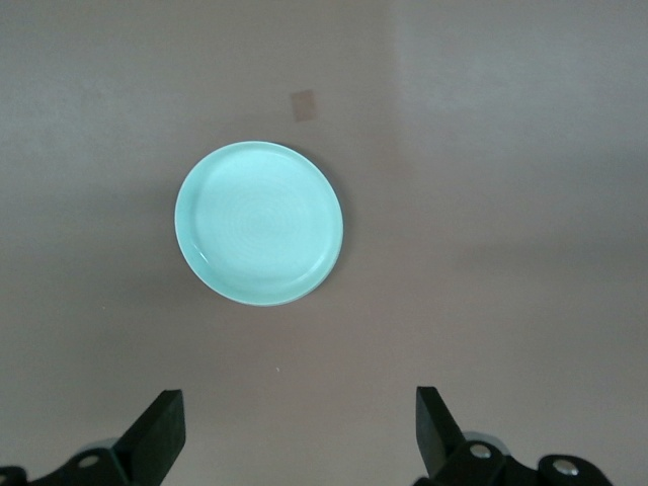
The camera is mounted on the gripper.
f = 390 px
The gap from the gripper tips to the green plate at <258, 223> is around 302 millimetres.
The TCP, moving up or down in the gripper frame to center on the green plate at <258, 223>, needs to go 65 millimetres up.
